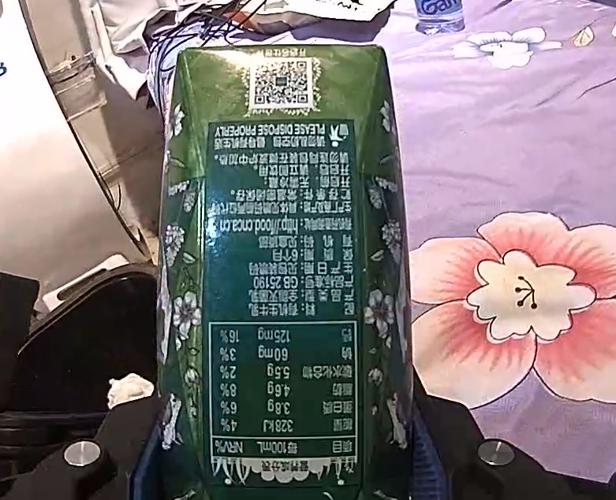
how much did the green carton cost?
i can't tell what it cost from the photo.

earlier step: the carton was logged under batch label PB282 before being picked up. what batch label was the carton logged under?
PB282

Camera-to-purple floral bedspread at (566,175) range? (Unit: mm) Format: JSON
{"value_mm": 312}

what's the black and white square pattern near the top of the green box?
it's a qr code.

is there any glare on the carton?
yes, there's a bright shiny patch near its top left.

